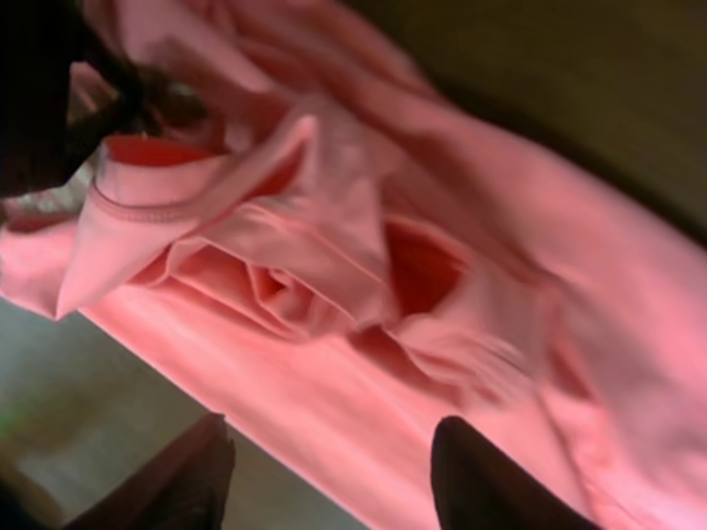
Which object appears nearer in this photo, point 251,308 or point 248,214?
point 248,214

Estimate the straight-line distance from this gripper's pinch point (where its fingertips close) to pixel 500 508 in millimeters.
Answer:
41

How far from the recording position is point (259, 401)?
0.263 meters

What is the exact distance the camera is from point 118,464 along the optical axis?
305 mm

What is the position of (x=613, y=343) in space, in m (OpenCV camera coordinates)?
(0.101, 0.031, 0.191)

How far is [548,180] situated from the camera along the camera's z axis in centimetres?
19.5

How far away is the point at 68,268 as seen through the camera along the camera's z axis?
0.639ft

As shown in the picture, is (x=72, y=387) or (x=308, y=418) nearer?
(x=308, y=418)

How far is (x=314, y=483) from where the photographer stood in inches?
10.48

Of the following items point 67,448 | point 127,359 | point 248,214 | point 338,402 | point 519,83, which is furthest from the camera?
point 67,448

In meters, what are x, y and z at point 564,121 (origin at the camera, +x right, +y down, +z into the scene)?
(0.084, -0.057, 0.193)

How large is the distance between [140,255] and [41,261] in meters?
0.068

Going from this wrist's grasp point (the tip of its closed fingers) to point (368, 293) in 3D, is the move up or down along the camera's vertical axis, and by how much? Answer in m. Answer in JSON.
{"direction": "up", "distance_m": 0.024}

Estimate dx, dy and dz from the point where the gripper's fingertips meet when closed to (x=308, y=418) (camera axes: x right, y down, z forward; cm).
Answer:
(-2.0, 4.9, 16.2)

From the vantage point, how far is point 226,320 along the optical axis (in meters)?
0.238

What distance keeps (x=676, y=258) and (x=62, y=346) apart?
33.2 centimetres

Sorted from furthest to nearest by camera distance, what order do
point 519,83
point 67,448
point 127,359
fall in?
point 67,448 → point 127,359 → point 519,83

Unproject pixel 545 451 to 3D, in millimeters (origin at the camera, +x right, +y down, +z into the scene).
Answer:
(80, 78, 202)

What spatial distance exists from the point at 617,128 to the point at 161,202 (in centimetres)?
17.7

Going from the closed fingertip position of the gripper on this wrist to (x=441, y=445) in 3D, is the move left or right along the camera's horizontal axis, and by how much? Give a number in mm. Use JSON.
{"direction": "right", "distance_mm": 21}

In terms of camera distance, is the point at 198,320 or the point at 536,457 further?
the point at 198,320

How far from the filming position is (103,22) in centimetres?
22.6

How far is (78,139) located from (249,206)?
78mm

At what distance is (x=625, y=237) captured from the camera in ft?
0.621

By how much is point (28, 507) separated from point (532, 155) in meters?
0.413

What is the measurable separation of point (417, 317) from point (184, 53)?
165mm

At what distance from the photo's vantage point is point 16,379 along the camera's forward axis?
0.313 meters
